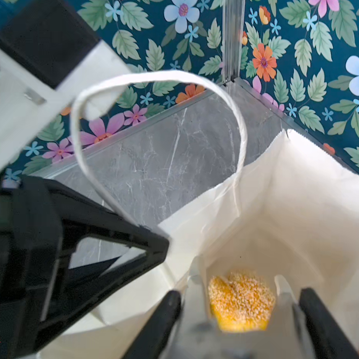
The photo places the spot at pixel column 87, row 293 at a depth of 15.8 cm.
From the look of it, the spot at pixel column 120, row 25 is 49.5 cm from the camera.
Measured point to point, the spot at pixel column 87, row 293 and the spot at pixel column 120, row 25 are 47.3 cm apart.
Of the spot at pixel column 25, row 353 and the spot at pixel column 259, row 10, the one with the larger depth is the spot at pixel column 259, row 10.
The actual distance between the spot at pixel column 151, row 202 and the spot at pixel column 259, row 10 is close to 45.1 cm.
